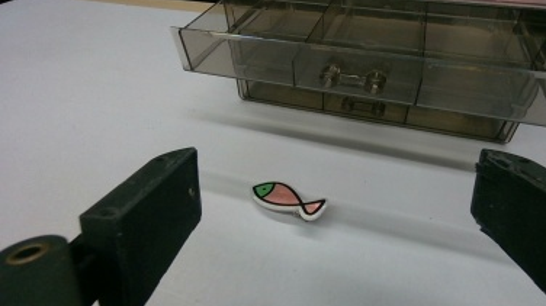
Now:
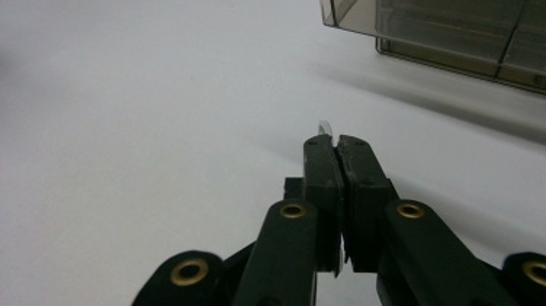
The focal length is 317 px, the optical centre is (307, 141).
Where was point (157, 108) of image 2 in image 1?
[33, 154]
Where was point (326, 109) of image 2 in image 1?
[198, 141]
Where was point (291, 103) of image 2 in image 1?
[168, 140]
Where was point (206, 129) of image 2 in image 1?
[87, 167]
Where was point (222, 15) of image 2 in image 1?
[106, 76]
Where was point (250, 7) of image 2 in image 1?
[134, 70]
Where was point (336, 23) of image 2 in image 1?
[192, 68]
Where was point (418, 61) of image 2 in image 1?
[271, 103]
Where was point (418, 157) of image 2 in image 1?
[269, 166]
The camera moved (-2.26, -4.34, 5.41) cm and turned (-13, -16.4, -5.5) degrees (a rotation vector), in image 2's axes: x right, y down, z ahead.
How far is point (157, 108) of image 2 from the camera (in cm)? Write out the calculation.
Same point in image 1: (33, 154)
Lens distortion: small
Corrected for the turn = (33, 154) rotated by (13, 16.4, 5.5) degrees = (162, 66)
Parallax in y = 66 - 108 = -42 px
Pixels from centre = 66 - 141 = -75 px
Depth = (focal length · move down - pixels from centre · move ahead) / parallax = (317 · (-4.34) - (-75) · 5.41) / (-42) = (-1375.78 - (-405.75)) / (-42) = -970.03 / (-42) = 23.1 cm
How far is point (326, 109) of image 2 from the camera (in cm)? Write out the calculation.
Same point in image 1: (198, 141)
Lens distortion: small
Corrected for the turn = (198, 141) rotated by (13, 16.4, 5.5) degrees = (295, 63)
Parallax in y = 63 - 109 = -46 px
Pixels from centre = 63 - 141 = -78 px
Depth = (focal length · move down - pixels from centre · move ahead) / parallax = (317 · (-4.34) - (-78) · 5.41) / (-46) = (-1375.78 - (-421.98)) / (-46) = -953.8 / (-46) = 20.7 cm
